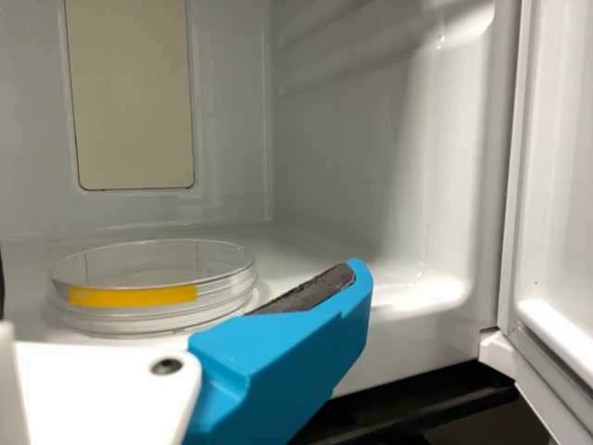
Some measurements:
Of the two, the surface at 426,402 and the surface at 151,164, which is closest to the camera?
The surface at 426,402.
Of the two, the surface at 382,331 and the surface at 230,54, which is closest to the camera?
The surface at 382,331.
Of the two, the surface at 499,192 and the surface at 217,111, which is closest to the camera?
The surface at 499,192.
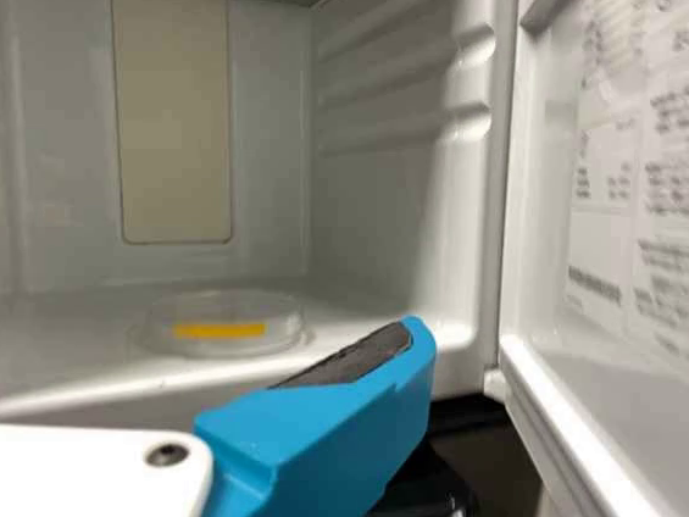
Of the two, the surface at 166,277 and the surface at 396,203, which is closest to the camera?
The surface at 396,203.
